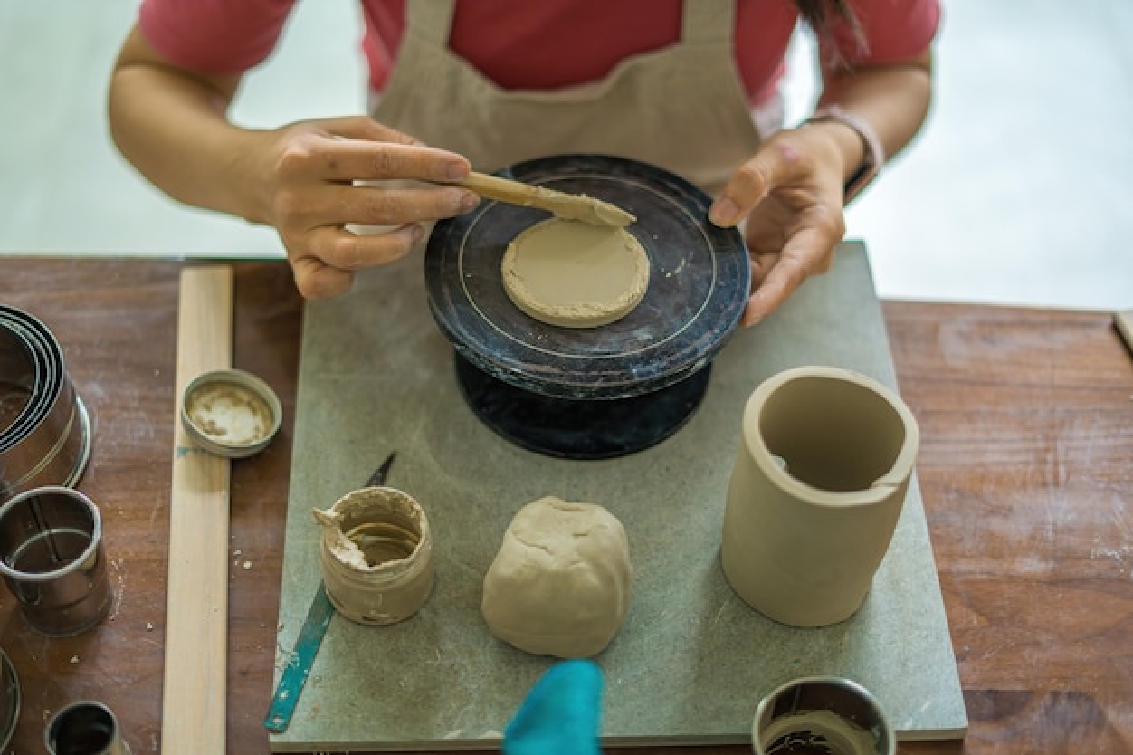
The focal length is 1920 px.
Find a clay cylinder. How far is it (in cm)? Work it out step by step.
Pixel: (815, 493)
Endpoints: (784, 623), (846, 370)
Apparent size = sqrt((846 - 784)^2 + (623 - 370)^2) = 260 px
Actual size: about 15.3 cm
Depth = focal length * actual size / apparent size = 1920 * 15.3 / 260 = 113.0 cm
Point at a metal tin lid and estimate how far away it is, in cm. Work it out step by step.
Pixel: (230, 413)
Endpoints: (181, 401), (279, 424)
Apparent size = sqrt((279 - 181)^2 + (424 - 401)^2) = 101 px
Actual size: about 6.5 cm
Depth = focal length * actual size / apparent size = 1920 * 6.5 / 101 = 123.6 cm
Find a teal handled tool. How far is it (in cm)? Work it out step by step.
Pixel: (308, 641)
Endpoints: (272, 732), (391, 453)
Apparent size = sqrt((391 - 272)^2 + (732 - 453)^2) = 303 px
Actual size: about 17.9 cm
Depth = focal length * actual size / apparent size = 1920 * 17.9 / 303 = 113.4 cm
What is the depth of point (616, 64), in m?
1.41
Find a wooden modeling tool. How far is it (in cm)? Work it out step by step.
Pixel: (549, 200)
Endpoints: (460, 181), (636, 219)
Apparent size = sqrt((636 - 460)^2 + (219 - 181)^2) = 180 px
Actual size: about 11.6 cm
Depth = focal length * actual size / apparent size = 1920 * 11.6 / 180 = 123.7 cm
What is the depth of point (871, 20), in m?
1.36
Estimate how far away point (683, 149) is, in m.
1.44
